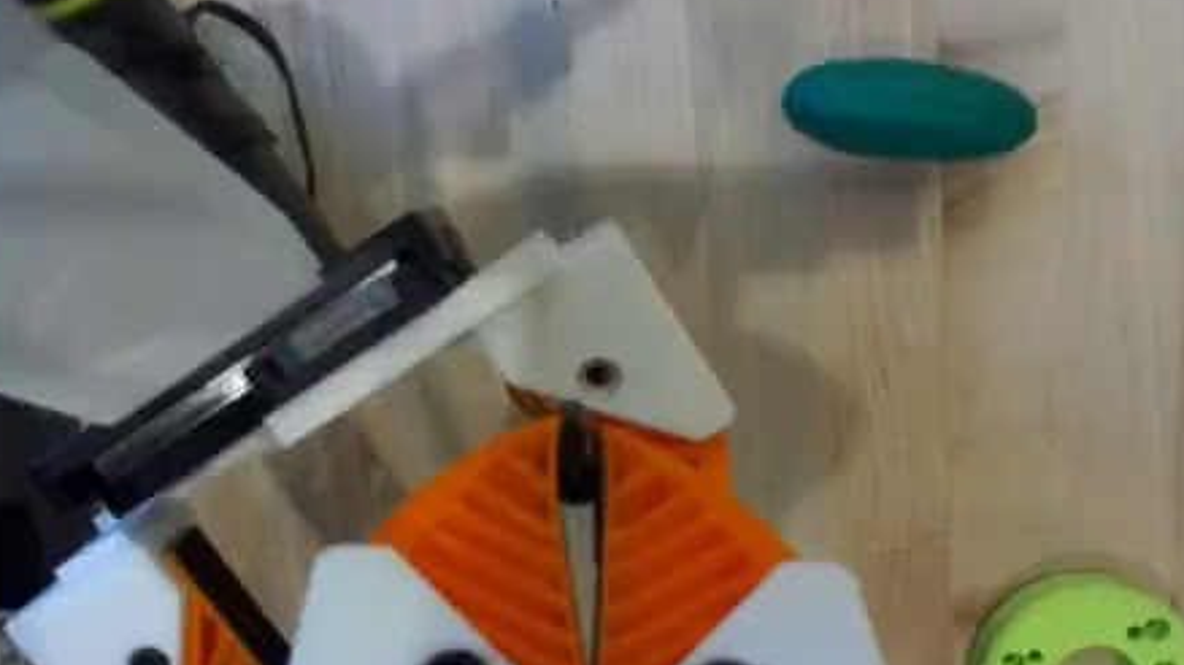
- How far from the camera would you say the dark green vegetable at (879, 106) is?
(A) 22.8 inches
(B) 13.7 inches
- (B)
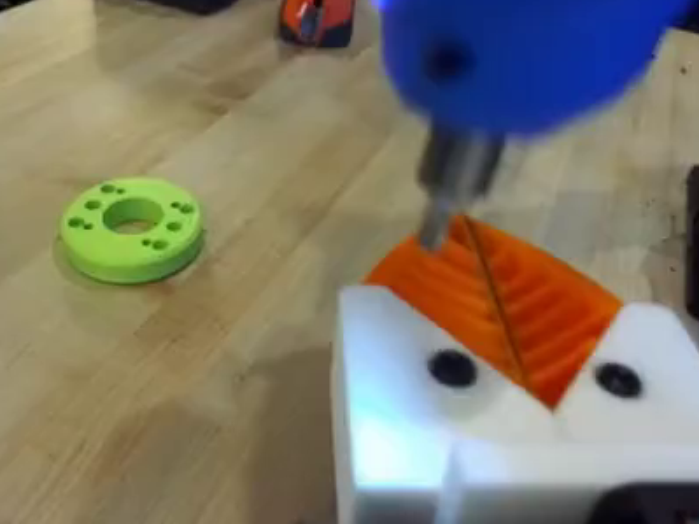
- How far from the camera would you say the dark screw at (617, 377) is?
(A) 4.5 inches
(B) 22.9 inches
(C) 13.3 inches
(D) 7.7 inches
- (A)
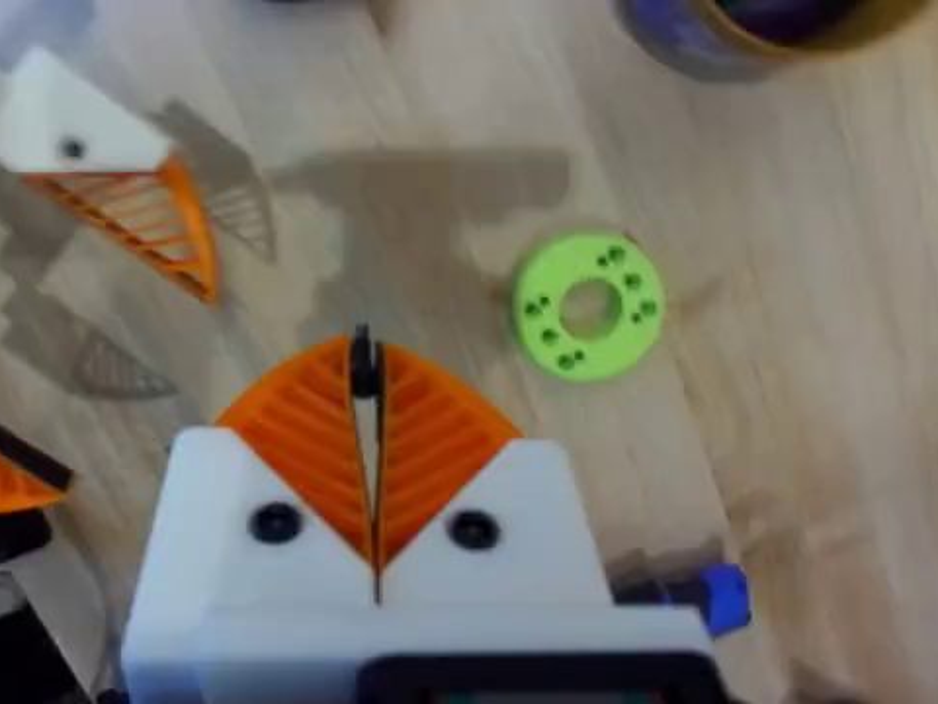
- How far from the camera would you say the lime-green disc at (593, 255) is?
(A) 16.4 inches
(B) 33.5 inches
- (A)
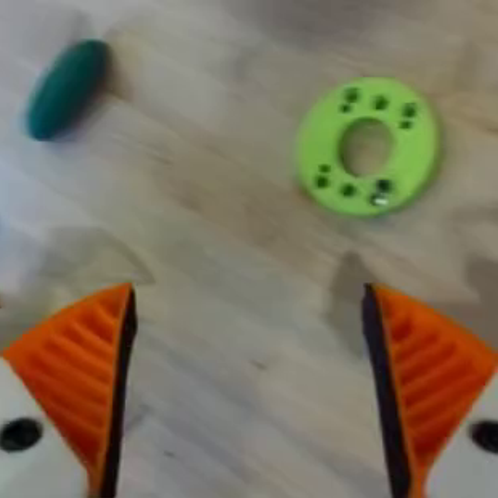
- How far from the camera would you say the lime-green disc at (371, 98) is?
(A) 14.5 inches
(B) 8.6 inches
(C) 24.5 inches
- (A)
